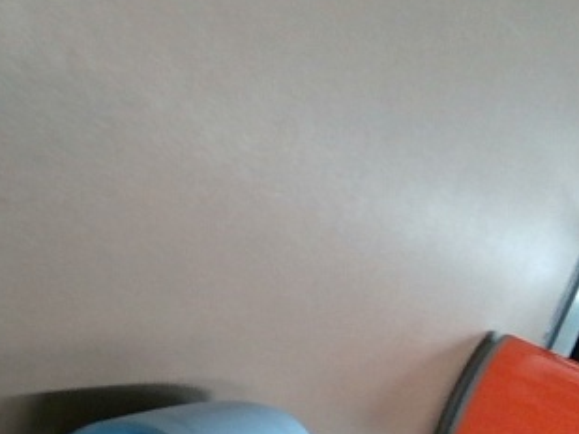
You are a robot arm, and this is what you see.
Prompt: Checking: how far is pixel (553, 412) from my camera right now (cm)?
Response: 70.7 centimetres

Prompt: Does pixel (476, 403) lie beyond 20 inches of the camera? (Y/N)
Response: Y

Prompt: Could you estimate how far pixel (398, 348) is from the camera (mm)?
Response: 501 millimetres

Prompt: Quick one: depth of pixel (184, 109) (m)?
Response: 0.223 metres

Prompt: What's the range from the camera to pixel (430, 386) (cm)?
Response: 61.7 centimetres

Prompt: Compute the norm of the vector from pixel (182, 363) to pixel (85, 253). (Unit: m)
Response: 0.079 metres

